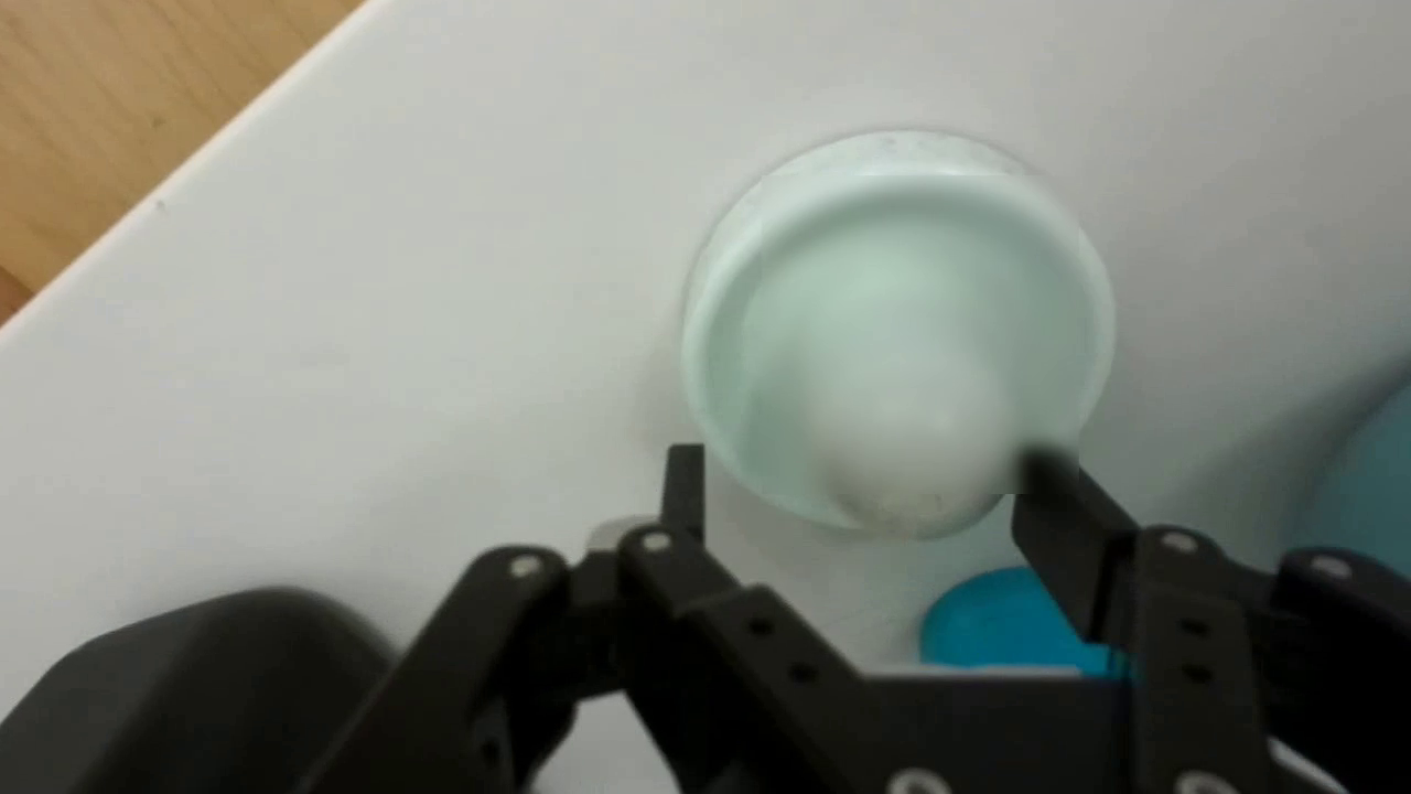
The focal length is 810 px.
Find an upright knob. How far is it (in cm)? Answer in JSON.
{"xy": [918, 442], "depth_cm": 15.9}
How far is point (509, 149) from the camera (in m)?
0.189
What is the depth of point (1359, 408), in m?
0.220
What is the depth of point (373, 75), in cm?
18.0
